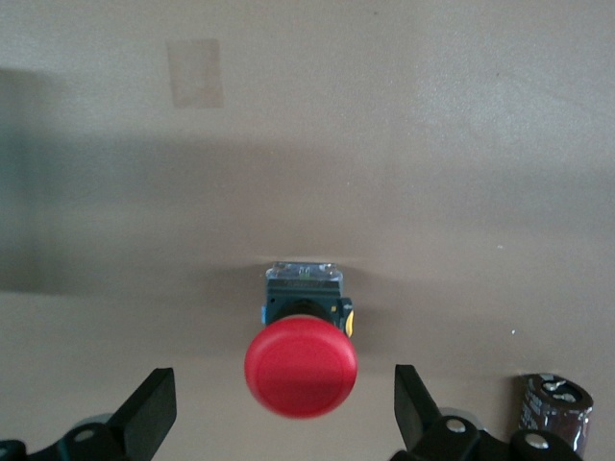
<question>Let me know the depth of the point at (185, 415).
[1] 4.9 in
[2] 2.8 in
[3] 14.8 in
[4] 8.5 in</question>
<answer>4</answer>
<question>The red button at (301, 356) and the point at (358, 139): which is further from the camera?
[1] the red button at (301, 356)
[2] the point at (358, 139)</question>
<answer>2</answer>
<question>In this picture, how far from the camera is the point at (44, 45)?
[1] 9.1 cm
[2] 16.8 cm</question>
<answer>2</answer>
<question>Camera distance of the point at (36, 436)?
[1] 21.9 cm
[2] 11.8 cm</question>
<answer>1</answer>
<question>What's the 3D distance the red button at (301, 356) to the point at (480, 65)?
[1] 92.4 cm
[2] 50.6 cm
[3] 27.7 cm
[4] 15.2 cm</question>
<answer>4</answer>
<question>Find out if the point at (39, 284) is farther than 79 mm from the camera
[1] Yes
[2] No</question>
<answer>1</answer>
